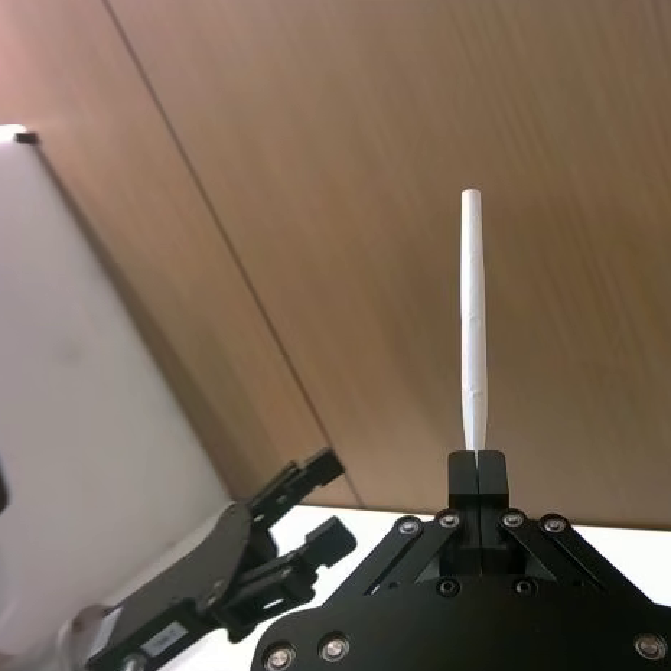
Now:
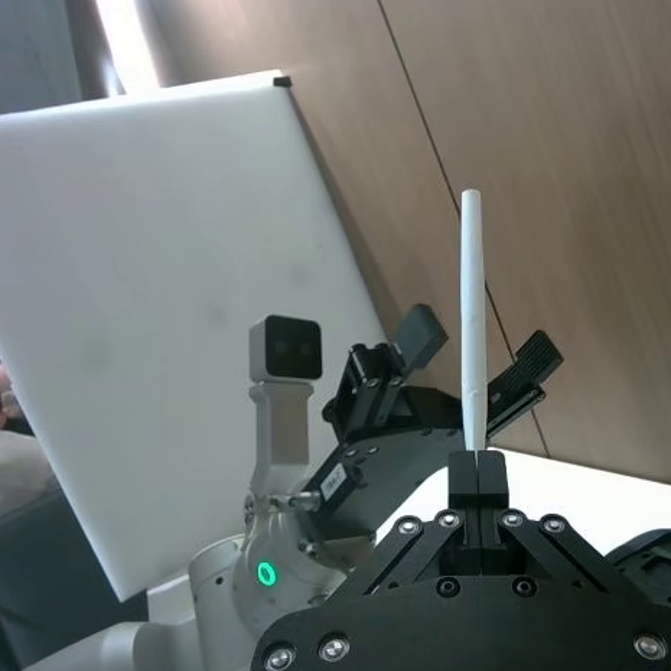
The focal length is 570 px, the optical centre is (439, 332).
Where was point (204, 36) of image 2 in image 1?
out of view
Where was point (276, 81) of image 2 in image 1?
[18, 137]
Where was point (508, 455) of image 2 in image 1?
[324, 510]
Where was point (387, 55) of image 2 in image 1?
[153, 120]
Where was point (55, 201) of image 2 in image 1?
out of view
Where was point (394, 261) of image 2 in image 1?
[182, 327]
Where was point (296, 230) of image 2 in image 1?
[60, 301]
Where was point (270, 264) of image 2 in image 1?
[29, 343]
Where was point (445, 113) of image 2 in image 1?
[222, 182]
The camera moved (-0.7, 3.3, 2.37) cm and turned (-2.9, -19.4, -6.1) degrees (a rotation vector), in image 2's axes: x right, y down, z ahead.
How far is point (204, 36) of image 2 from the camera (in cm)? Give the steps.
In image 1: out of view, so can't triangulate
Estimated depth ≈ 114.1 cm
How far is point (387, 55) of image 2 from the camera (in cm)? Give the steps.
In image 1: (153, 120)
Lens distortion: small
Without the rotation = (153, 120) rotated by (2.9, 19.4, 6.1) degrees = (386, 91)
Parallax in y = 91 - 55 = 36 px
Pixels from centre = 91 - 332 = -241 px
Depth = (focal length · move down - pixels from centre · move ahead) / parallax = (570 · 3.3 - (-241) · 2.37) / 36 = (1881 - (-571.17)) / 36 = 2452.17 / 36 = 68.1 cm
